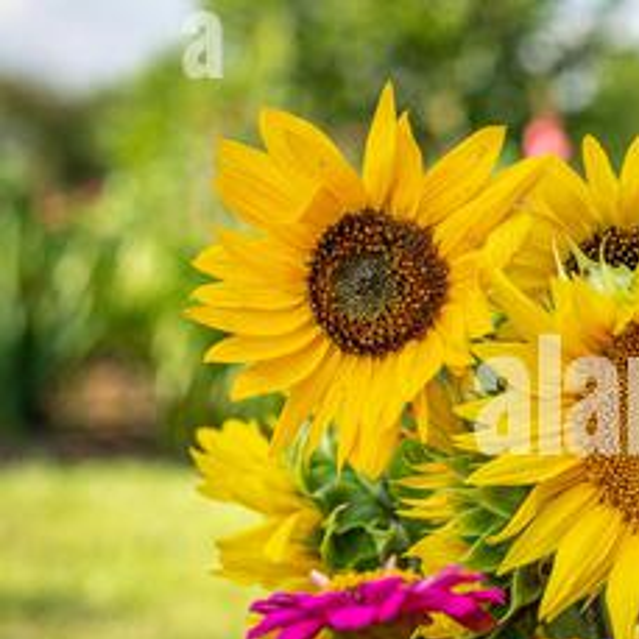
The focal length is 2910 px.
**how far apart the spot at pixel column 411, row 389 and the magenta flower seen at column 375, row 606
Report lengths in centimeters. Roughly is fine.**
12 cm.

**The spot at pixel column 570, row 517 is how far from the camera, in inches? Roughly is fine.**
39 in.

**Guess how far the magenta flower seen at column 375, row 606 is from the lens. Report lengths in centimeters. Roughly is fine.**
91 cm.

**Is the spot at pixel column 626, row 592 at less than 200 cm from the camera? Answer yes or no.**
Yes.

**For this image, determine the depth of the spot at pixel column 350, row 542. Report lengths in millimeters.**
1104 mm.

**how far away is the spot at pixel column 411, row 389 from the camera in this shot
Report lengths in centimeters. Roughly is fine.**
101 cm.

